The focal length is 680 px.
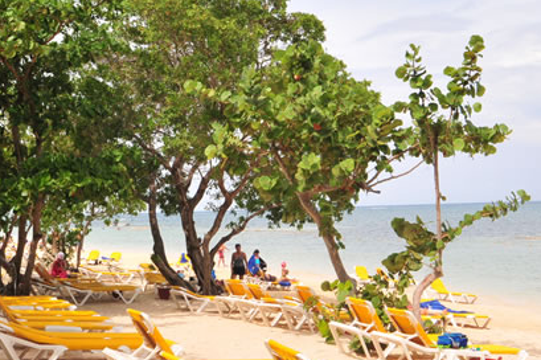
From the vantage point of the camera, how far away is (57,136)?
56.0 feet

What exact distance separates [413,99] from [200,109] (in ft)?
25.3

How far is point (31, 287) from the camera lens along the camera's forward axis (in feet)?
53.8

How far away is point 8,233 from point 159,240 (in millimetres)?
4548

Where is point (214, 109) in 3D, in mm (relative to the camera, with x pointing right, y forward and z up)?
(-1218, 14895, 1513)

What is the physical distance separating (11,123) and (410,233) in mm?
9213

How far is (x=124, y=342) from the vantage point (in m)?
7.81

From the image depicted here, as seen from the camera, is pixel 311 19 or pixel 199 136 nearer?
pixel 199 136

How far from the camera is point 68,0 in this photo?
1379 centimetres

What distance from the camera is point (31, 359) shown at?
8517mm

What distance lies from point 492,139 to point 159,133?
10067 mm

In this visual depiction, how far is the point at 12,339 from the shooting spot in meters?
7.45

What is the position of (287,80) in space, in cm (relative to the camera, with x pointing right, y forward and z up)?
(26, 1200, 169)

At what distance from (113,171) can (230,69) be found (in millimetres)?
4470

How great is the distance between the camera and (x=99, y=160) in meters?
14.3

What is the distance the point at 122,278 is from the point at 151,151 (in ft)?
18.8

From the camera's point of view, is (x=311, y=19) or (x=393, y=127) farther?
(x=311, y=19)

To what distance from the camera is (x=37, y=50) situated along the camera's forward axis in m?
13.6

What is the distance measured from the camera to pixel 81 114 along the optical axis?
1518cm

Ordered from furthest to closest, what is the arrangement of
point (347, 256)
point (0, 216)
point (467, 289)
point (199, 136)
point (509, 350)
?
point (347, 256) > point (467, 289) > point (199, 136) > point (0, 216) > point (509, 350)

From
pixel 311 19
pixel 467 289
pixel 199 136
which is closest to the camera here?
pixel 199 136

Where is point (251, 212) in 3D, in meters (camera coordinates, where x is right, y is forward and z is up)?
(-0.56, 20.20, -0.96)
